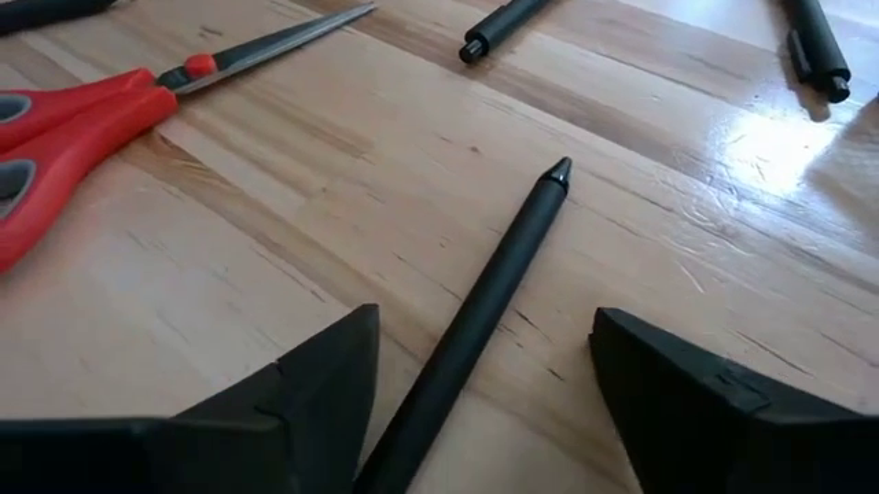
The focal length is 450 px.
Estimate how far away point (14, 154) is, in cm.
13.4
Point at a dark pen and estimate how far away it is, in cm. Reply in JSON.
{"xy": [480, 309], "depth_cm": 11.1}
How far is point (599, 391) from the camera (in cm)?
10.7
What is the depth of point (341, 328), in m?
0.092
